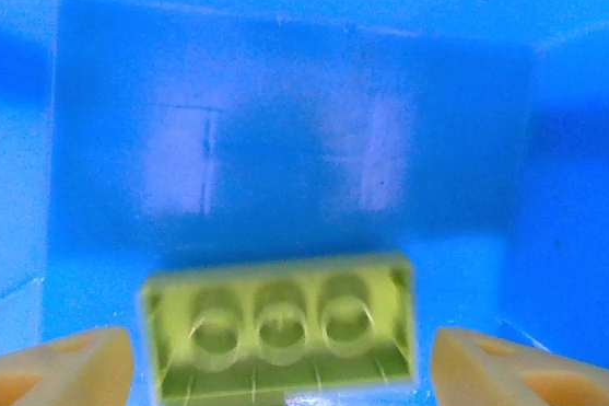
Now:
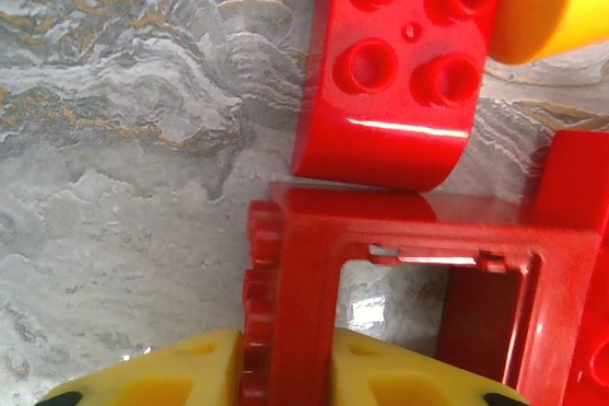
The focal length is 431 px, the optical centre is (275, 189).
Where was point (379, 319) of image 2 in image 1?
out of view
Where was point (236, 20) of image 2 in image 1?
out of view
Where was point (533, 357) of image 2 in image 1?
out of view
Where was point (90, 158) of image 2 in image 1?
out of view
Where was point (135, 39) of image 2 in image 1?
out of view
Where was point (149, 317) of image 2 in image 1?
out of view
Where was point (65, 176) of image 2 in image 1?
out of view
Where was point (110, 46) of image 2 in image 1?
out of view
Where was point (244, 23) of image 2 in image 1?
out of view
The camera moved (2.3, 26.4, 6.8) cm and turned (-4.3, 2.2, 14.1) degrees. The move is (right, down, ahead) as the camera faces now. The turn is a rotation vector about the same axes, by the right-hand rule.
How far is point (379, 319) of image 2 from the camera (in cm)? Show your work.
Match in image 1: out of view, so can't triangulate
Depth ~ 11.0 cm
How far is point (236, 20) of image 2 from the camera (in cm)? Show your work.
Match in image 1: out of view, so can't triangulate
Depth ~ 9.3 cm
